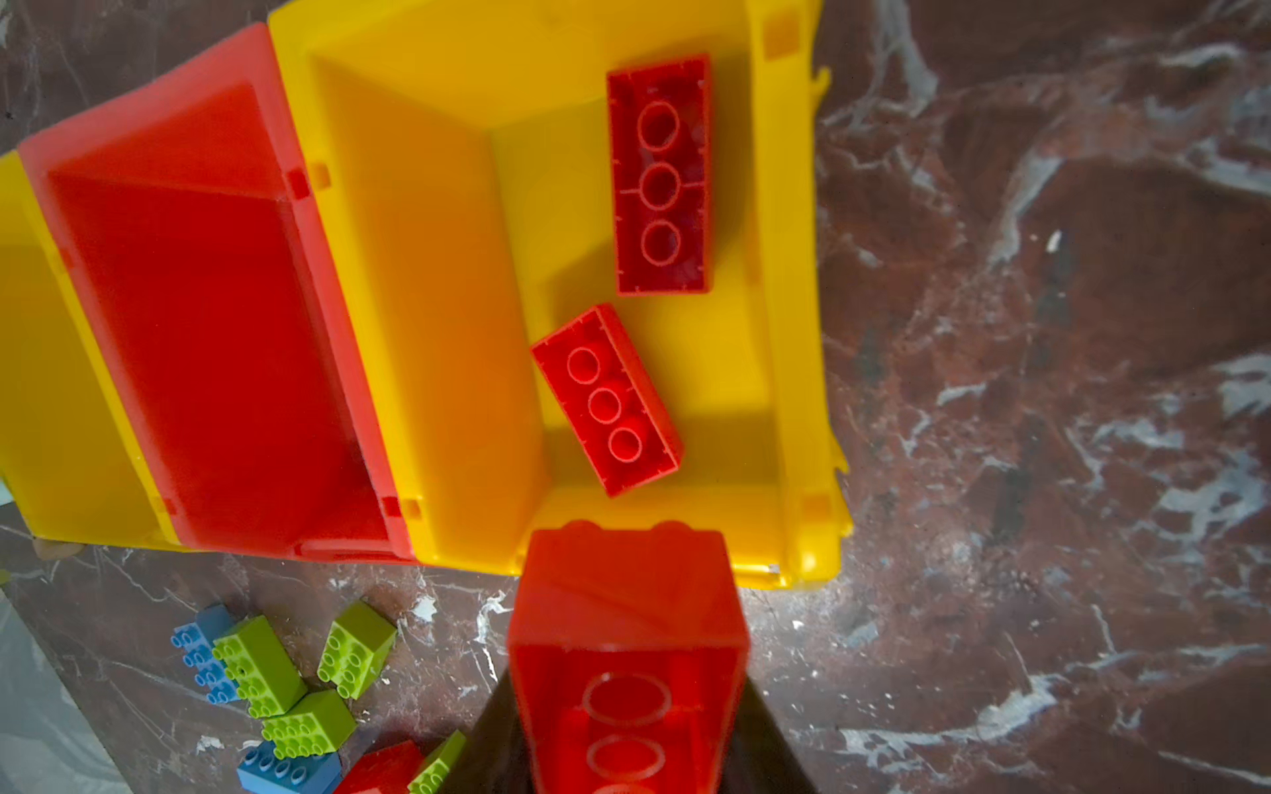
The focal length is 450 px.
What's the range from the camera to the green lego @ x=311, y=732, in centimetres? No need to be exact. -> 31 centimetres
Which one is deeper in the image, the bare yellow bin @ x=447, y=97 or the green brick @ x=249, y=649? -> the green brick
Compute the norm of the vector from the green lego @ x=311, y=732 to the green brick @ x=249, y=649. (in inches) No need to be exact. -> 3 inches
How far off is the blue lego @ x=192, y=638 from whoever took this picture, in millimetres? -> 319 millimetres
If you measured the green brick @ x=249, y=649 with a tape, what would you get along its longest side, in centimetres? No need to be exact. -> 7 centimetres
